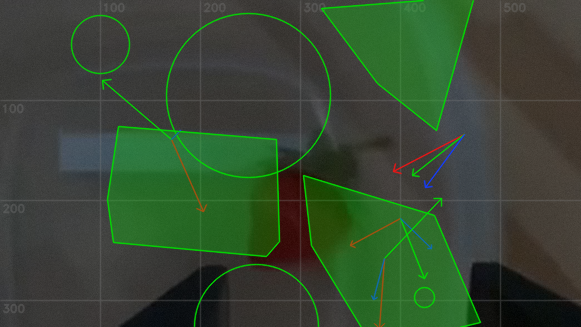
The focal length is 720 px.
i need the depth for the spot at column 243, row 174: 9.2 inches.
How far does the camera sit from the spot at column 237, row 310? 8.9 inches.
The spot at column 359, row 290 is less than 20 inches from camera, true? Yep.
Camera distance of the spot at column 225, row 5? 9.5 inches.
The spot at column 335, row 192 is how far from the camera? 8.2 inches.
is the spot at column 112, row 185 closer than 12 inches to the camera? Yep.
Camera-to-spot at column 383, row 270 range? 9.1 inches.
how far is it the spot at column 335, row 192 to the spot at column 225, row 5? 3.0 inches.
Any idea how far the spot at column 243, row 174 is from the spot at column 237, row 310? 1.7 inches.
